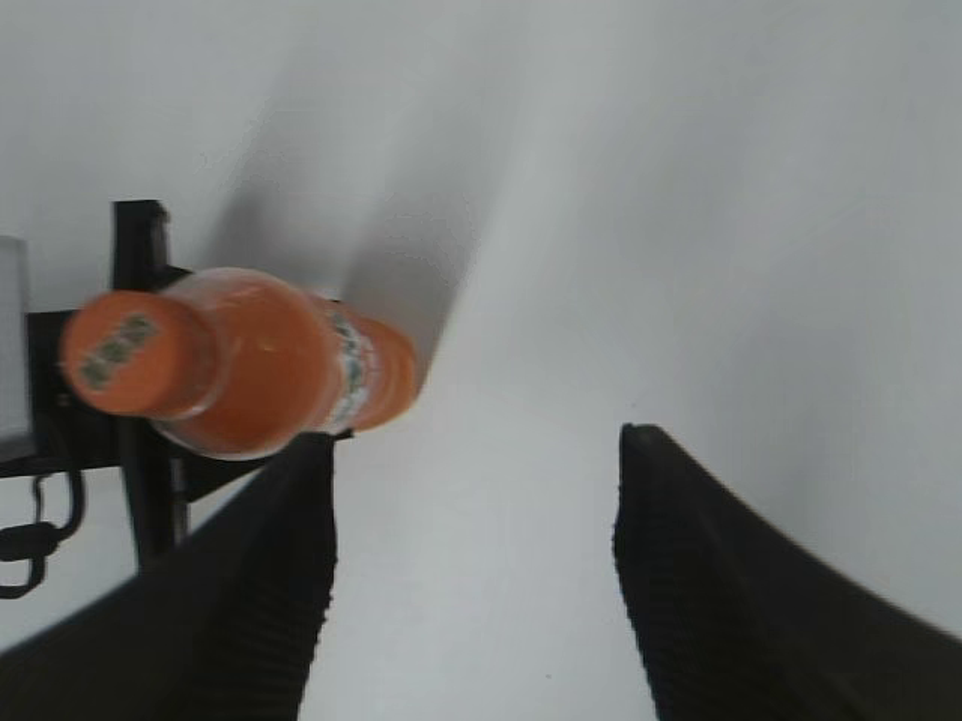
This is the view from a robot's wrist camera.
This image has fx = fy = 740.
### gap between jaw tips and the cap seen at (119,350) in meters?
It's 0.106m.

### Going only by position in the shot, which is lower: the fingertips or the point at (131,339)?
In the shot, the fingertips appear lower than the point at (131,339).

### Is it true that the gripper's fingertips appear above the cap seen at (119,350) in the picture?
No.

